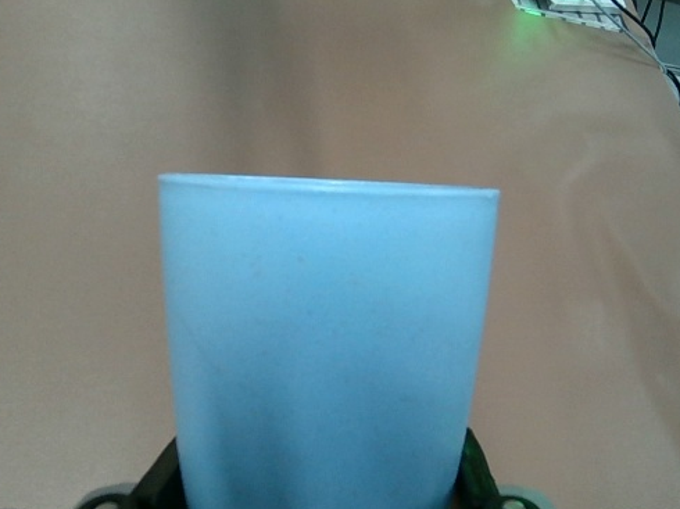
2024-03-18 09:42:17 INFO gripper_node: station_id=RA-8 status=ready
Need depth of the point at x=104, y=336 from the camera. In inches, please. Just the number.
17.7
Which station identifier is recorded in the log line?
Station RA-8
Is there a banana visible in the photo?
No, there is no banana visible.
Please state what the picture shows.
The picture shows a light blue cup in front of a plain brownish surface, with dark gripper fingers visible on either side of its lower part.
Is the cup @ x=329, y=364 in front of the point at x=568, y=280, as seen from the camera? Return a boolean.
true
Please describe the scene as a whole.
A light blue, tapered cup occupies the centre of the view, with dark gripper parts at its lower left and right. Behind it is a smooth tan or brownish surface with soft shadows and reflections. In the upper right corner there are some cables and a pale object with a green glow beside it.
In terms of depth, which comes first from the camera: the point at x=394, y=74 or the point at x=77, y=33?
point at x=77, y=33
How far is the point at x=102, y=305 from where the picture was taken? In inches, please. Just the number.
18.1
